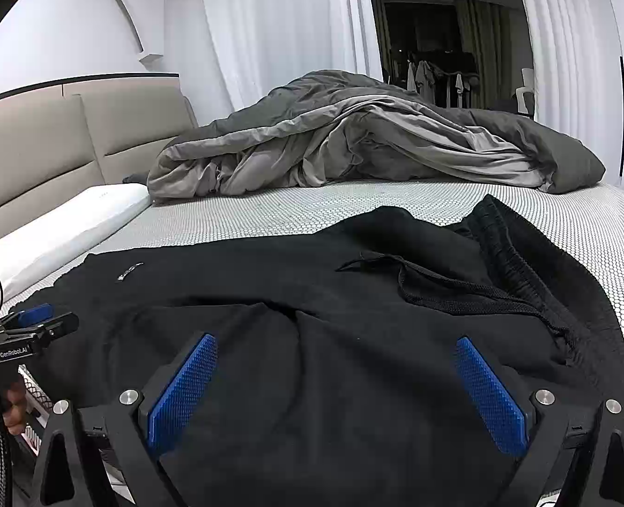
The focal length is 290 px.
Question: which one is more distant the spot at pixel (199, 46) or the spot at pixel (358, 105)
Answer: spot at pixel (199, 46)

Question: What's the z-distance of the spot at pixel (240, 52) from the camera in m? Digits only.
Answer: 1.5

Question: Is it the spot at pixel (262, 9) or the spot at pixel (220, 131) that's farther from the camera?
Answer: spot at pixel (262, 9)

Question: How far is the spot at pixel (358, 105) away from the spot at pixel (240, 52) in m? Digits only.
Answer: 1.4

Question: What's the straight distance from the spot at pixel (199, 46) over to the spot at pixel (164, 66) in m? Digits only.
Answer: 0.3

